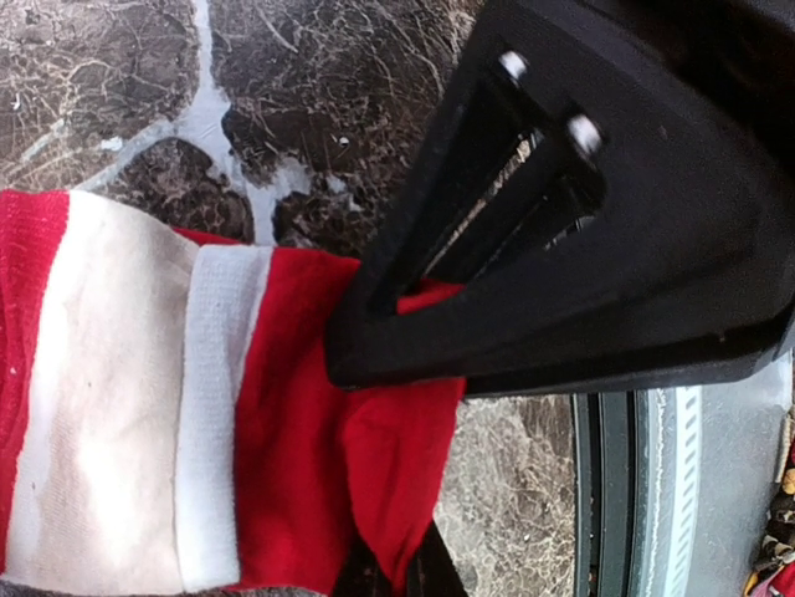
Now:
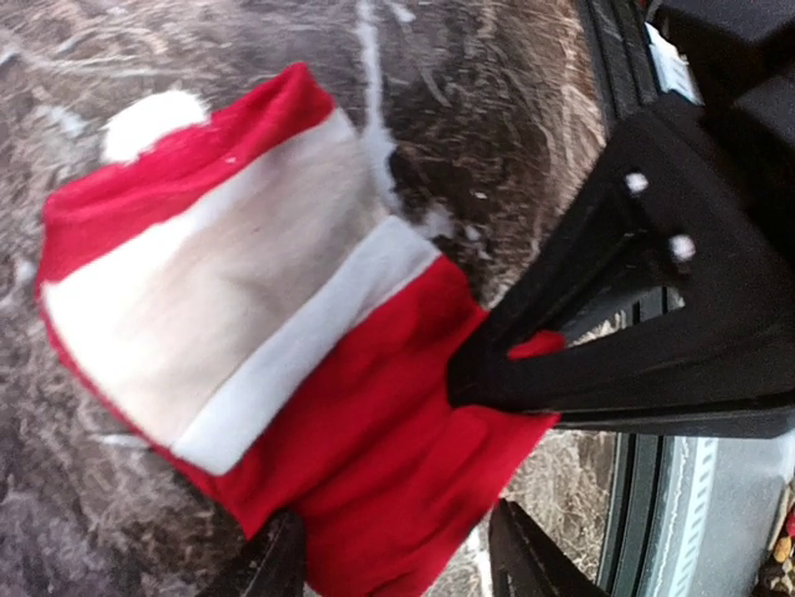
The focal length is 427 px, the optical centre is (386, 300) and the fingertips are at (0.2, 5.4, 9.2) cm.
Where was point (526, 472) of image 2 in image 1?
[454, 452]
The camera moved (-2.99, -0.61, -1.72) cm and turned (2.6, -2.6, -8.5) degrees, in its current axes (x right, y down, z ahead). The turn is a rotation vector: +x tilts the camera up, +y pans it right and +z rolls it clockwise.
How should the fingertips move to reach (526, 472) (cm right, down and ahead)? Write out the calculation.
Same point in image 1: (454, 452)
Lens distortion: too large to triangulate
Depth ≈ 13.2 cm
Right of the camera ≈ 4.8 cm
Down from the camera ≈ 5.8 cm
Offset = (right, down, depth) - fingertips = (4.8, 5.8, 13.2) - (0.2, 5.4, 9.2) = (4.6, 0.4, 4.0) cm
Between the fingers? no
